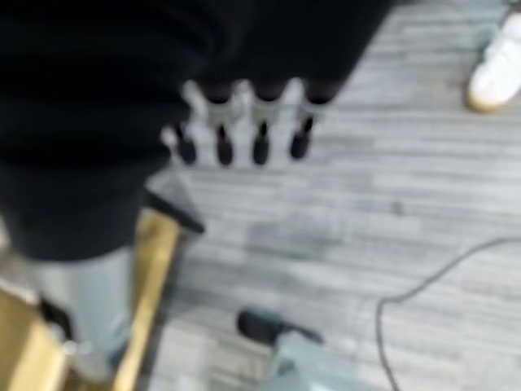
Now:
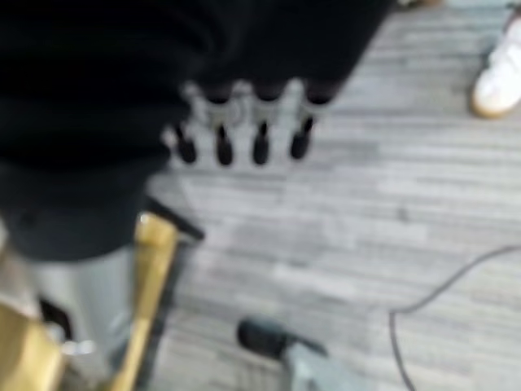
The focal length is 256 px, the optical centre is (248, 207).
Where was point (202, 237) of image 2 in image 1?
[203, 231]
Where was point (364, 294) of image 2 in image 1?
[358, 285]
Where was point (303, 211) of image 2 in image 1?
[300, 205]
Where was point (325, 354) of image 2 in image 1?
[320, 342]
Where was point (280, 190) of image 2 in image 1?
[279, 186]
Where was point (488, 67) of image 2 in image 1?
[483, 61]
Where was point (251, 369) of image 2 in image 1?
[250, 356]
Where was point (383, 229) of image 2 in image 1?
[378, 222]
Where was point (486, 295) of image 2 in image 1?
[476, 285]
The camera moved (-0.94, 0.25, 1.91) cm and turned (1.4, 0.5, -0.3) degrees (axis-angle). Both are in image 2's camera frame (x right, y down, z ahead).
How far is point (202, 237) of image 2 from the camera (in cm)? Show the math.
Match in image 1: (203, 231)
Lens distortion: small
With the camera's turn undone = (203, 231) rotated by (-1.4, -0.5, 0.3) degrees = (200, 237)
Parallax in x = 200 - 202 = -2 px, too small to triangulate
Estimated depth ~ 68.7 cm
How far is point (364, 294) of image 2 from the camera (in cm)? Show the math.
Match in image 1: (358, 285)
Lens distortion: small
With the camera's turn undone = (358, 285) rotated by (-1.4, -0.5, 0.3) degrees = (356, 292)
Parallax in x = 356 - 364 = -8 px, too small to triangulate
Estimated depth ~ 56.0 cm
